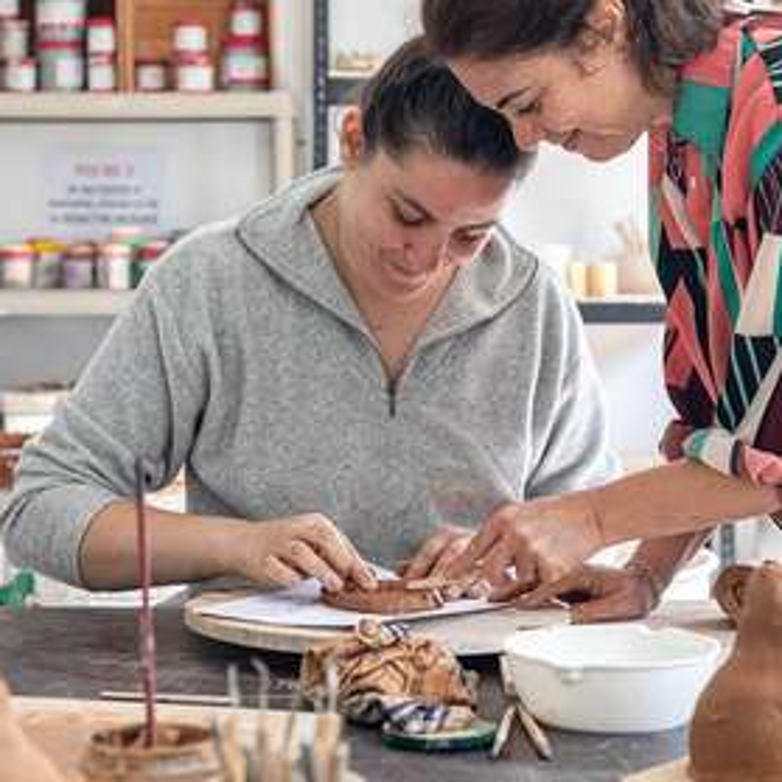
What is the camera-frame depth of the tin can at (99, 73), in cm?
487.5
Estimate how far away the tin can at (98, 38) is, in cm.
487.5
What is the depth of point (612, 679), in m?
1.48
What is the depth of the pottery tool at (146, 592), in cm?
113.7
